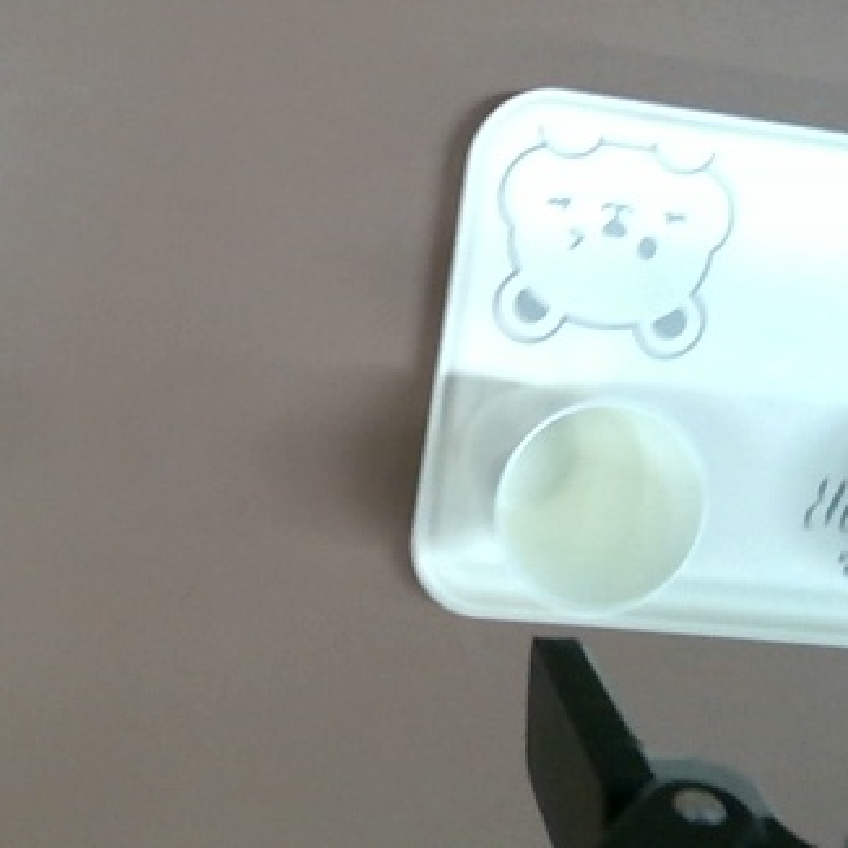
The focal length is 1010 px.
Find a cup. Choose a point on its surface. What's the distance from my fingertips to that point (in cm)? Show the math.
Where the fingertips would meet: at (231, 691), depth ≈ 16.4 cm
Cup: at (602, 495), depth ≈ 41.3 cm
Ahead = object depth - fingertip depth = 41.3 - 16.4 = 24.9 cm
Right of the fingertips ≈ 13.6 cm
Down from the fingertips ≈ 1.4 cm
Distance = sqrt(ahead^2 + right^2 + down^2) = sqrt(24.9^2 + 13.6^2 + 1.4^2) = 28.4 cm
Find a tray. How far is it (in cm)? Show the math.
Pixel: (825, 300)
Edges: (738, 635), (813, 130)
Size in pixels = sqrt((813 - 738)^2 + (635 - 130)^2) = 511 px
Real size ≈ 22.1 cm
Distance = focal length * real size / size in pixels = 1010 * 22.1 / 511 = 43.7 cm
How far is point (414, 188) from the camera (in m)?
0.414
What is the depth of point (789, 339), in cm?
43.5
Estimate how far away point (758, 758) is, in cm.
45.6
